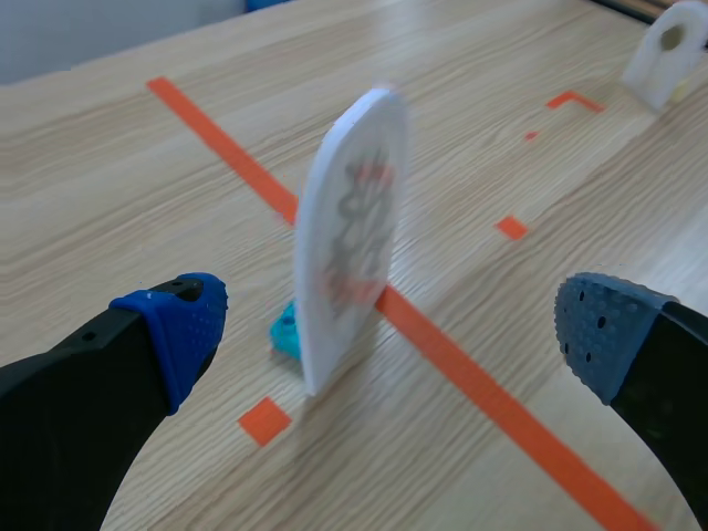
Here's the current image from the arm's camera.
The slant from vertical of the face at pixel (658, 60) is 4°.
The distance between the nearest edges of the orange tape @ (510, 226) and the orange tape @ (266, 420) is 197 mm.
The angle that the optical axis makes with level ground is 53°.
